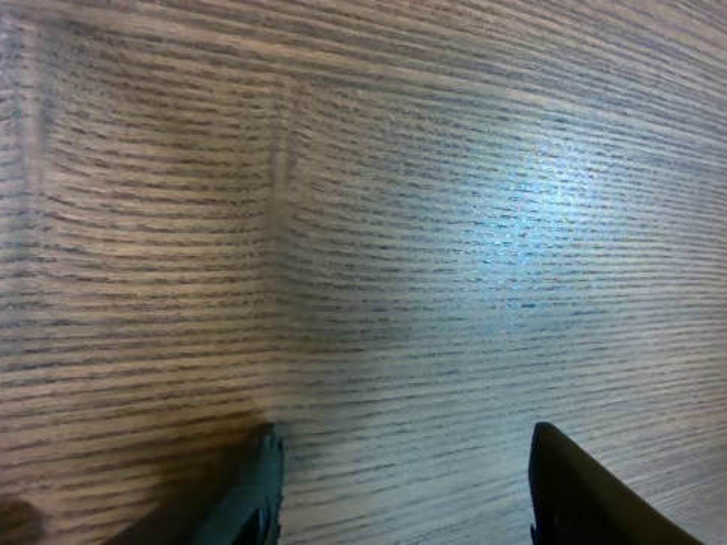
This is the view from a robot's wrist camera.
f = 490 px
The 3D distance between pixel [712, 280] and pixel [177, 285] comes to 17 centimeters.
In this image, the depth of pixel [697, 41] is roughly 13 centimeters.
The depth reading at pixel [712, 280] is 16 centimeters.
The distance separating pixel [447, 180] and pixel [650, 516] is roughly 7 centimeters.
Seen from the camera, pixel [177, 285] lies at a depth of 9 centimeters.
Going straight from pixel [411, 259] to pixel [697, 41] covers 11 centimeters.
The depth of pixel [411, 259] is 11 centimeters.
